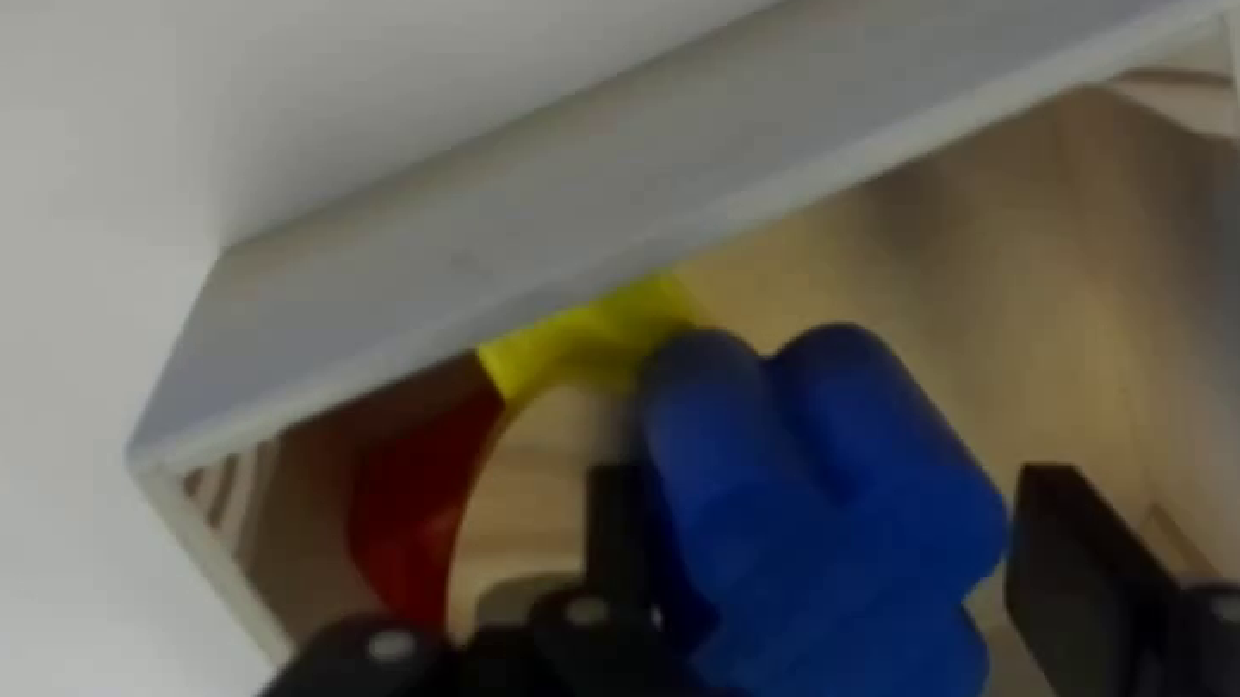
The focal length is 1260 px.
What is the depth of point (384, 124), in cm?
18.8
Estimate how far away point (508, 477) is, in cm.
17.4
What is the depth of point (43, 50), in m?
0.179
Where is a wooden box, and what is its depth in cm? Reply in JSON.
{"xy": [693, 164], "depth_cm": 14.7}
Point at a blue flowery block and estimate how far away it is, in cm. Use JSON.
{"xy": [830, 604], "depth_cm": 14.1}
